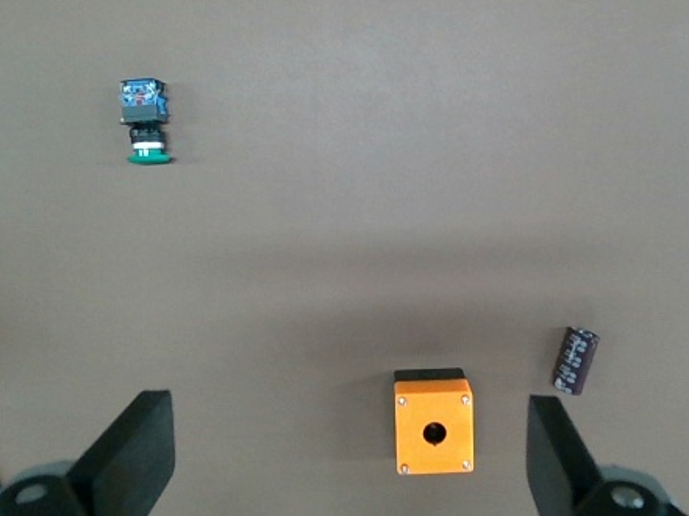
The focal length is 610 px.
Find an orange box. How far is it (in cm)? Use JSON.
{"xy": [435, 402], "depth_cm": 56.1}
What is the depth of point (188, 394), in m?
0.62
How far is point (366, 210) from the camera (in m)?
0.61
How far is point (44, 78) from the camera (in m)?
0.59
